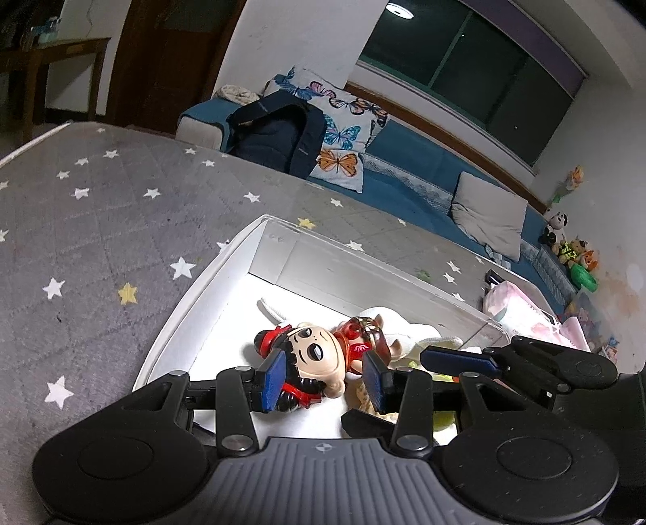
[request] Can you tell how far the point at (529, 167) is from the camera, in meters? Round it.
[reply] 2.30 m.
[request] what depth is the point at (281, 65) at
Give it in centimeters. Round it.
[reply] Estimated at 145 cm.
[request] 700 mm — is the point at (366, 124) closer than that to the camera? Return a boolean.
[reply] false
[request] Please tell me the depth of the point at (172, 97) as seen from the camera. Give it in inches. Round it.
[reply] Roughly 65 in from the viewpoint.
